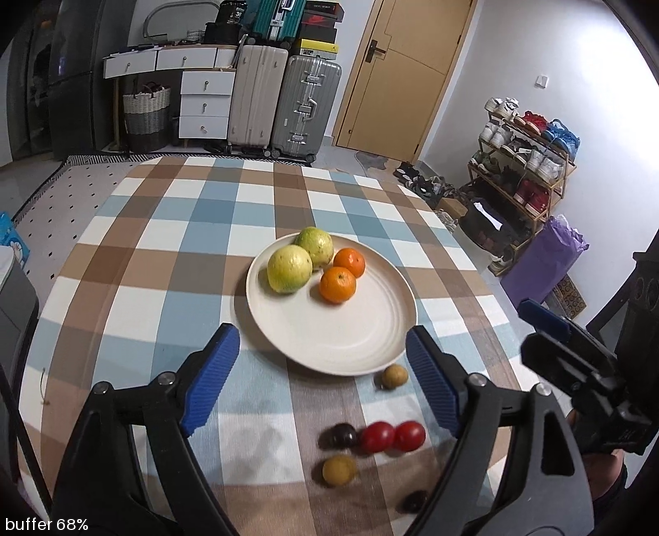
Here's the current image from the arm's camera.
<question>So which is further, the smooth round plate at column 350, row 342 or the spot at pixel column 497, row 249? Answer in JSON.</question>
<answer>{"answer": "spot at pixel column 497, row 249"}</answer>
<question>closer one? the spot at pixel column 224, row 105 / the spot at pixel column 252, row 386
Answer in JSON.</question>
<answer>{"answer": "spot at pixel column 252, row 386"}</answer>
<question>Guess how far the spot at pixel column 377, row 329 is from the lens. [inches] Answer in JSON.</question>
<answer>{"answer_in": 13.3}</answer>
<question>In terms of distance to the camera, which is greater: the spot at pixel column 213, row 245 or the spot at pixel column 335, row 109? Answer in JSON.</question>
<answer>{"answer": "spot at pixel column 335, row 109"}</answer>
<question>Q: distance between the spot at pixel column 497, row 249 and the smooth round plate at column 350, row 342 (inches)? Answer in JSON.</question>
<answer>{"answer_in": 43.3}</answer>
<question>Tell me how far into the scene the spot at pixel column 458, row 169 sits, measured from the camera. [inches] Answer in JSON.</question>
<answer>{"answer_in": 93.8}</answer>
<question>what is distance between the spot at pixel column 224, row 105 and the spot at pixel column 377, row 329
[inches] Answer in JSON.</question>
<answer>{"answer_in": 76.5}</answer>
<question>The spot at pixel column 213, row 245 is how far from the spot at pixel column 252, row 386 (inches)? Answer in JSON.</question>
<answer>{"answer_in": 9.2}</answer>
